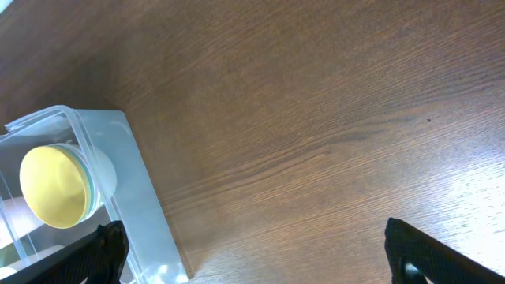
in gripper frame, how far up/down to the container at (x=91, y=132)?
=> 4.8 cm down
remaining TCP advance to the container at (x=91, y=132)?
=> 21.1 cm
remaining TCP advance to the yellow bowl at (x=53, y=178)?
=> 22.8 cm
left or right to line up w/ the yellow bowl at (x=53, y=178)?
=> left
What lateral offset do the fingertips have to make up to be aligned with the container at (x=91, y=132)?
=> 19.3 cm to the left
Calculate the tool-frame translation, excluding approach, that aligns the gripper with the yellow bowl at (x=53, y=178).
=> 27.8 cm to the left, 12.5 cm down
